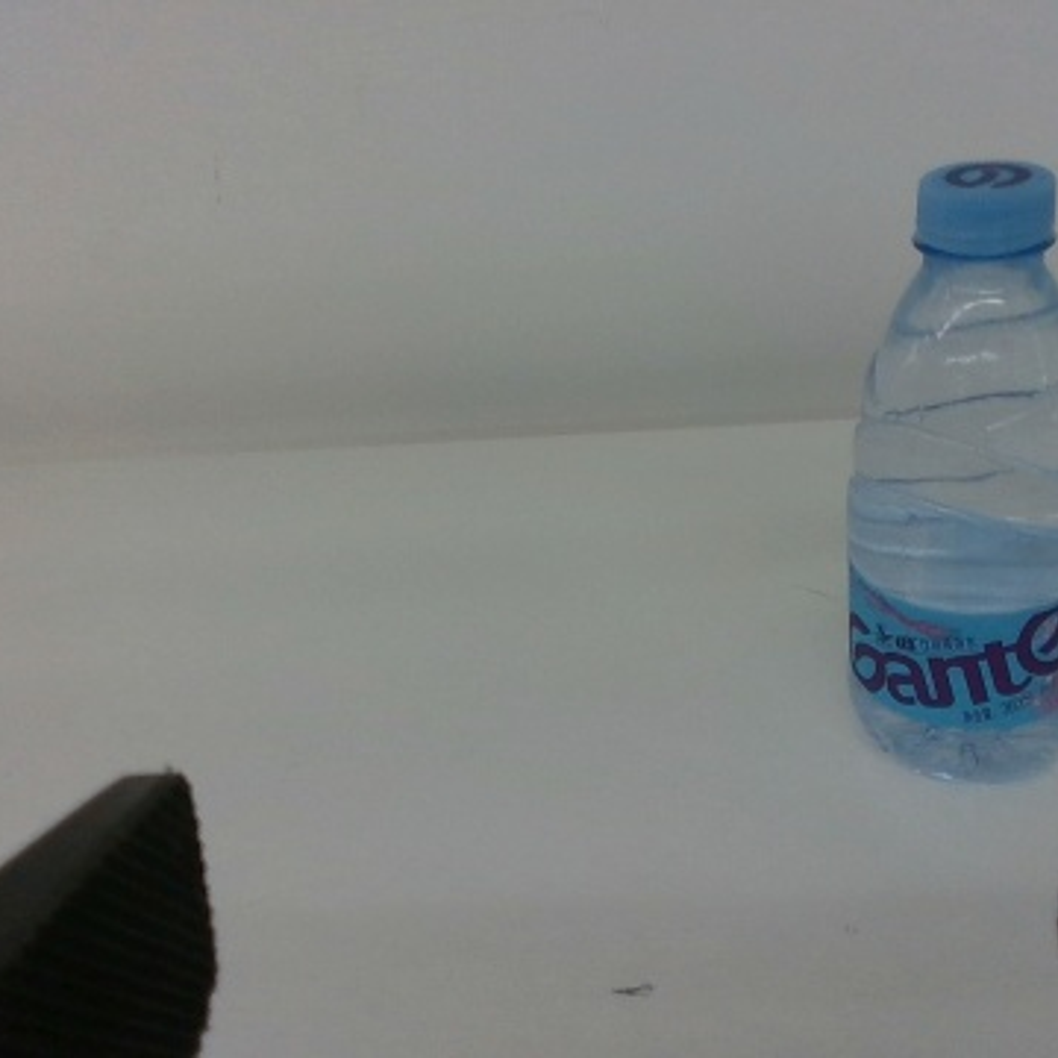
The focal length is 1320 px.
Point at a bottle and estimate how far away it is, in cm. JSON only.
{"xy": [974, 498], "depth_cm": 32.7}
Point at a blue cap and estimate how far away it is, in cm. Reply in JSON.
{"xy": [985, 201], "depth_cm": 30.5}
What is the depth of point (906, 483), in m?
0.334
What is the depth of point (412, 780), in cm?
40.3
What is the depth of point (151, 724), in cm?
43.7
